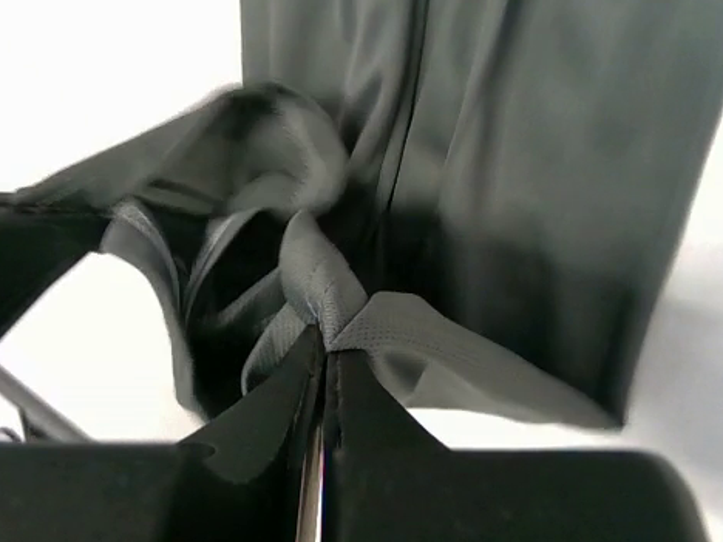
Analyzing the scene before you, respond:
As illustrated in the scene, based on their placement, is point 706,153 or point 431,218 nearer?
point 706,153

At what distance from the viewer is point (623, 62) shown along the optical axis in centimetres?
19.6

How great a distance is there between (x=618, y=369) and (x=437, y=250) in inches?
3.33

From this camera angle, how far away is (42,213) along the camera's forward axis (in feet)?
0.661

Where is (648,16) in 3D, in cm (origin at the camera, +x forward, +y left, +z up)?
(18.8, -9.0, 8.0)

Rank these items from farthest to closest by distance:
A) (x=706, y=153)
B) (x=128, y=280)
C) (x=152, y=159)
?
(x=128, y=280), (x=152, y=159), (x=706, y=153)

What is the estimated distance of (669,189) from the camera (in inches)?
7.84

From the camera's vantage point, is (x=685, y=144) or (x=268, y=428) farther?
(x=685, y=144)

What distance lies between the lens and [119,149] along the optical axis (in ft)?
0.679

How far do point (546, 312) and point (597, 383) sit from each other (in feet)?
0.111

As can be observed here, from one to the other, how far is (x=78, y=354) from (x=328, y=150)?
375 mm

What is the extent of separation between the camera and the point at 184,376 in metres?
0.202

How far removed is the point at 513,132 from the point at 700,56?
0.064m

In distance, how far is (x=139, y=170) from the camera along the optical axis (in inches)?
8.27

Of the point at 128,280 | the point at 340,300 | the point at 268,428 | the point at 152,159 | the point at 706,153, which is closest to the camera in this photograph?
the point at 268,428

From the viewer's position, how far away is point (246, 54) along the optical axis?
0.968 feet

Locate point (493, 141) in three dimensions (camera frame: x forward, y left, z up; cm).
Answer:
(22.9, -5.0, 4.9)

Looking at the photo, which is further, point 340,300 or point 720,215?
point 720,215

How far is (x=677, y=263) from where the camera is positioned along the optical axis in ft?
0.673

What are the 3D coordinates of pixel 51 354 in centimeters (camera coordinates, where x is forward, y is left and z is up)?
(55.7, 28.8, -7.8)

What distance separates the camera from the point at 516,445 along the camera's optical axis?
271 mm

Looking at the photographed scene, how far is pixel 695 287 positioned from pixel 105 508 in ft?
0.702

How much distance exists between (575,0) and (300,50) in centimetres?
12.4
